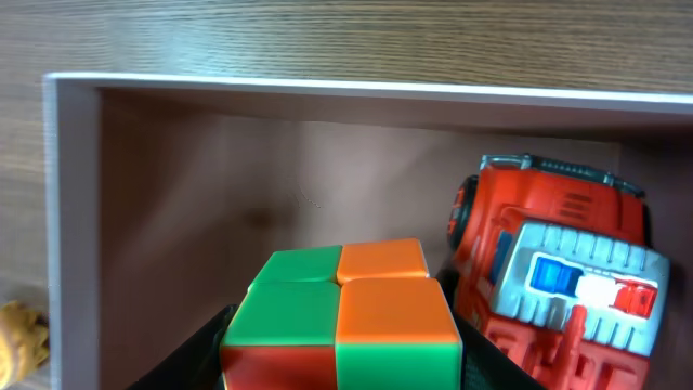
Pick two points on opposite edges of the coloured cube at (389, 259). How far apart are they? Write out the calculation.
Real size ≈ 2.3 cm
Endpoints: (339, 264), (423, 257)
Apparent size = √((423 - 339)² + (264 - 257)²) = 84 px
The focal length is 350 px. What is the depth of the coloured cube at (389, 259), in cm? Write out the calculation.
Distance from the camera = focal length · real size / apparent size = 350 · 2.3 / 84 = 9.6 cm
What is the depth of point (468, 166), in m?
0.164
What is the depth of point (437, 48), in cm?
16.3
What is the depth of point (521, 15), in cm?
15.5
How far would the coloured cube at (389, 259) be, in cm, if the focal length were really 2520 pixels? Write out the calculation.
Distance from the camera = focal length · real size / apparent size = 2520 · 2.3 / 84 = 69.0 cm
